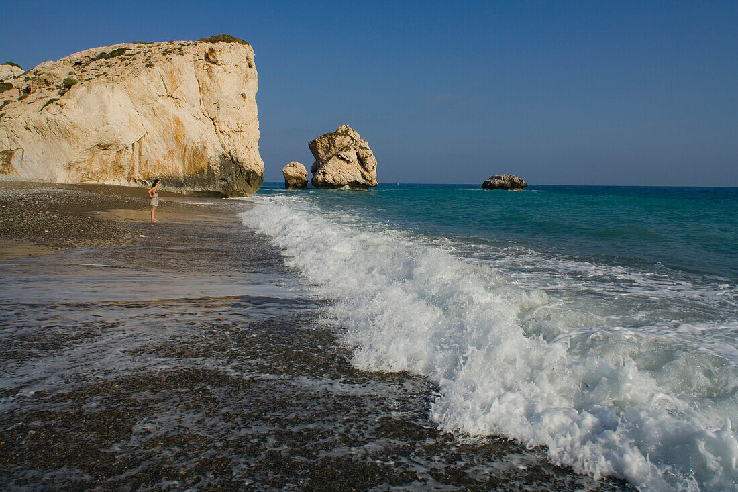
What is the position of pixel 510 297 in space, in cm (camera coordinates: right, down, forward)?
(182, 66, 561)

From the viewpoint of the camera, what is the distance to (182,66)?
33250mm

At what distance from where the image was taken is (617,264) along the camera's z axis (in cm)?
972

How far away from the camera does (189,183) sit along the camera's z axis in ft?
112

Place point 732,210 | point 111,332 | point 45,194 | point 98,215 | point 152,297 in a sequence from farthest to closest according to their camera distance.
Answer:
1. point 732,210
2. point 45,194
3. point 98,215
4. point 152,297
5. point 111,332

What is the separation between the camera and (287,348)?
13.5 ft

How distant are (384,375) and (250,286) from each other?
3.42m

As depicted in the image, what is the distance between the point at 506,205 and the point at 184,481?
3729cm

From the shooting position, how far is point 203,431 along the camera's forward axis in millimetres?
2615

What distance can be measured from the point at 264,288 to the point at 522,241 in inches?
382

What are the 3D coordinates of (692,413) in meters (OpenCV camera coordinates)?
(2.16, 1.11, 2.90)

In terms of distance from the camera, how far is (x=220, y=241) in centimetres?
1109

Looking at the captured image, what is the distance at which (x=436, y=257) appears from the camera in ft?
25.2

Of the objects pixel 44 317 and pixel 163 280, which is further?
pixel 163 280

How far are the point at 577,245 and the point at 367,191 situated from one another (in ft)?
206

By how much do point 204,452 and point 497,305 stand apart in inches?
144

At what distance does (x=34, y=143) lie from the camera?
2808cm

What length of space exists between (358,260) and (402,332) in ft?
12.7

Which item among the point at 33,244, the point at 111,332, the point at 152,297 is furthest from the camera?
the point at 33,244

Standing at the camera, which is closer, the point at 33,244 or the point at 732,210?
the point at 33,244

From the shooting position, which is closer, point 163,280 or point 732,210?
point 163,280

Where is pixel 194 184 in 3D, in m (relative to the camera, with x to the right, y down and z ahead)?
(-13.73, -4.85, 34.28)

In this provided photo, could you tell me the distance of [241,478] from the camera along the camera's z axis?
222cm
